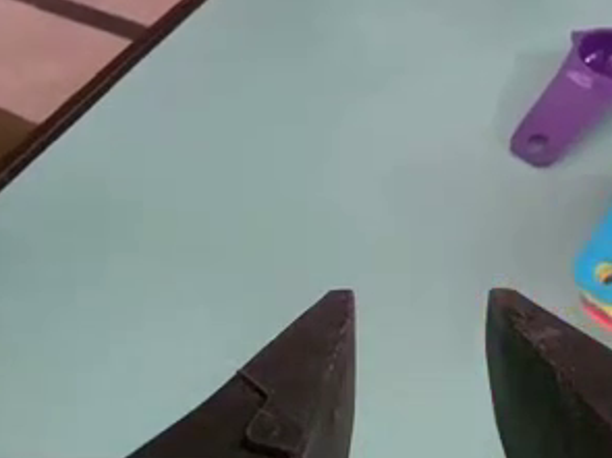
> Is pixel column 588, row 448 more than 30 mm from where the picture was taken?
Yep
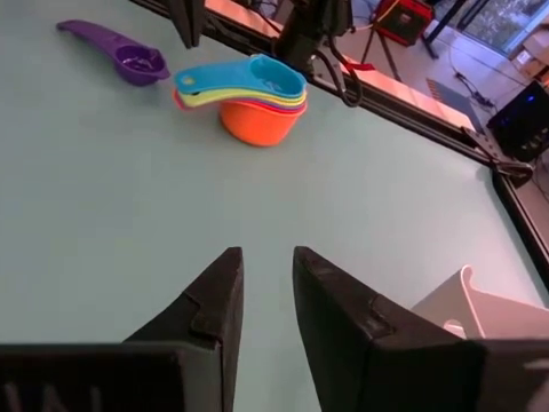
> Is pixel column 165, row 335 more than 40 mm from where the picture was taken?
Yep
